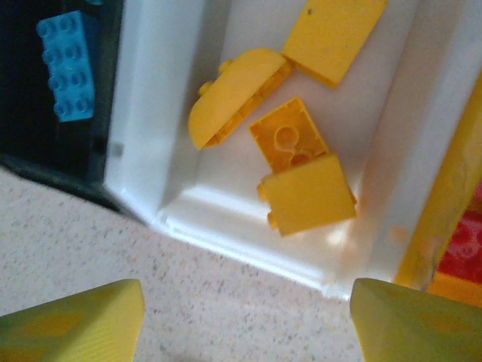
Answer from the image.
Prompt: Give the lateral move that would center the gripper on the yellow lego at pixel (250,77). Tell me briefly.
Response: 0.2 cm to the right, approximately.

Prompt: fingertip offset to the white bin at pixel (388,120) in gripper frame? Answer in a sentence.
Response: The white bin at pixel (388,120) is 6.7 cm to the right, 3.8 cm up and 6.8 cm forward.

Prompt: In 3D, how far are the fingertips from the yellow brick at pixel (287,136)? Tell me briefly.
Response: Around 9.1 cm, I'd say.

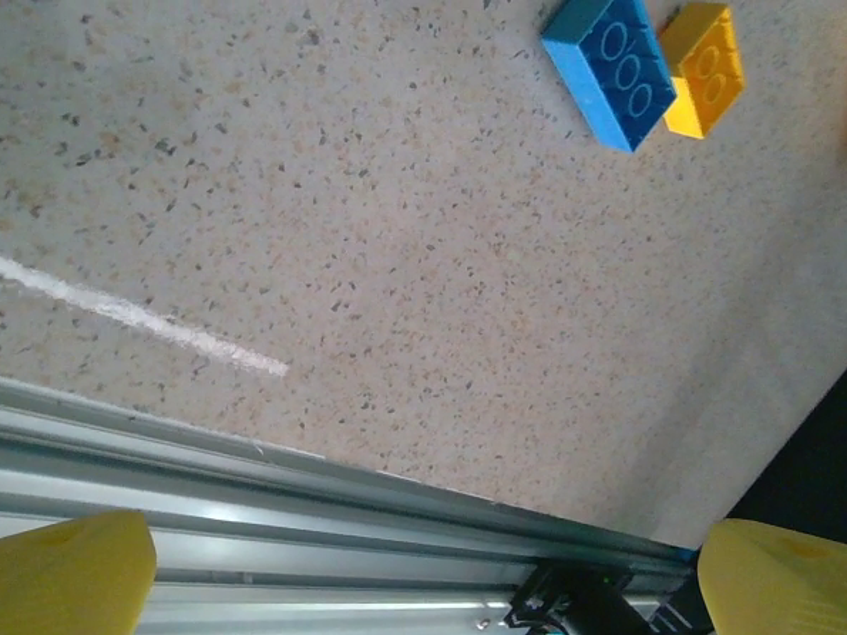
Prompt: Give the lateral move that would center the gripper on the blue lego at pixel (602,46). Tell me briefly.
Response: 6.5 cm to the right, approximately.

